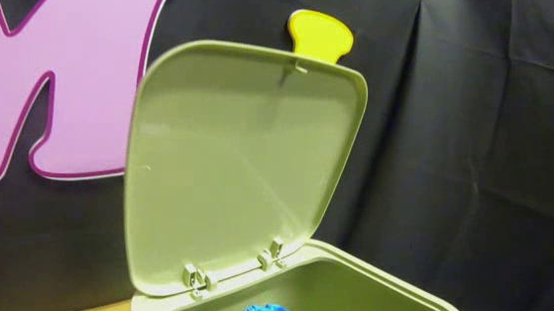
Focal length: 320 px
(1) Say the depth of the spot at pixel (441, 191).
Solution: Roughly 71.0 centimeters.
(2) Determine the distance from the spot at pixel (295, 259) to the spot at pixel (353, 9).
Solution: The distance is about 50.7 centimeters.
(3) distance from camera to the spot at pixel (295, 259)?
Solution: About 27.9 centimeters.
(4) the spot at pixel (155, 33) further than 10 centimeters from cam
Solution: yes
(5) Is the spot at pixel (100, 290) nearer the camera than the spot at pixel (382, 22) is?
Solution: yes
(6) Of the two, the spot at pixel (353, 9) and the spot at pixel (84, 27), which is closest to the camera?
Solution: Closer: the spot at pixel (84, 27)
